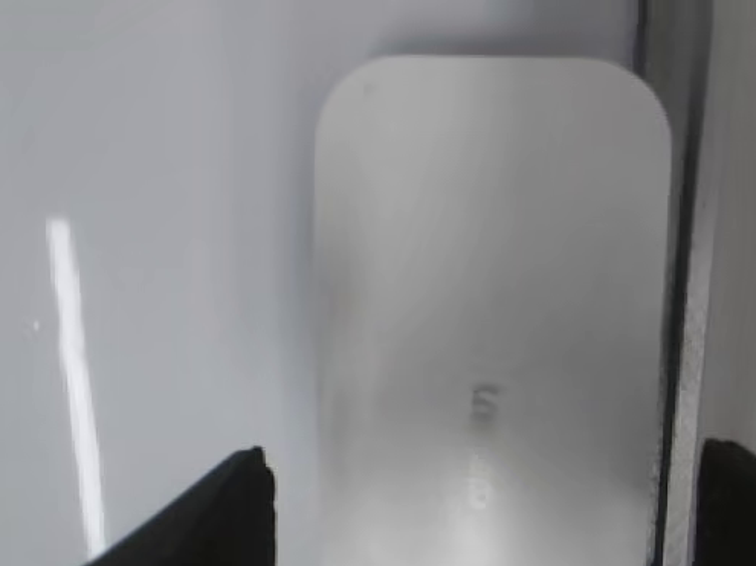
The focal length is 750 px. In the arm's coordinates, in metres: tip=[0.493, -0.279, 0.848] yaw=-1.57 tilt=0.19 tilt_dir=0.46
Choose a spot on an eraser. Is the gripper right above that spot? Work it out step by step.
Eraser: at (489, 383)
Spot straight below the gripper: (489, 442)
Gap right in the image ≈ 0.000 m
Gap up in the image ≈ 0.012 m
Image right, in the arm's axes = (cos(yaw), sin(yaw)) = (cos(-1.57), sin(-1.57)) = (0.001, -1.000)
Image up, in the arm's axes = (-sin(yaw), cos(yaw)) = (1.000, 0.001)
Move = gap right * image right + gap up * image up = 0.000 * (0.001, -1.000) + 0.012 * (1.000, 0.001) = (0.012, 0.000) m
Goal = tip + move = (0.493, -0.279) + (0.012, 0.000) = (0.505, -0.279) m
Length of the move = sqrt(0.012^2 + 0.000^2) = 0.012 m
Lined up (within 0.02 m)? 0.012 < 0.02, so yes
